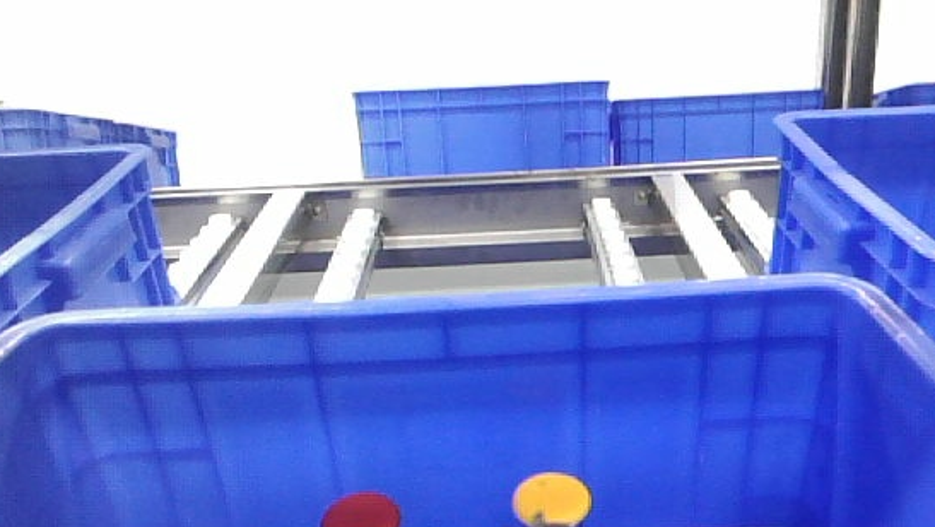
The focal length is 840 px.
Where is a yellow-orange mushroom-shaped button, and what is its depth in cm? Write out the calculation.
Location: (554, 497)
Edges: (513, 498), (590, 498)
Span in pixels = 590 − 513 = 77 px
Real span ≈ 3.8 cm
Distance = focal length × real span ÷ span in pixels = 840 × 3.8 ÷ 77 = 41.5 cm
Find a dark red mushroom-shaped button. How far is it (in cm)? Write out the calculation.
Location: (361, 522)
Edges: (322, 522), (399, 522)
Span in pixels = 399 − 322 = 77 px
Real span ≈ 3.8 cm
Distance = focal length × real span ÷ span in pixels = 840 × 3.8 ÷ 77 = 41.5 cm
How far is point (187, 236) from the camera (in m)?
1.084
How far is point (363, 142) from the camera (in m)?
1.443
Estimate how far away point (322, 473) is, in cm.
47.0
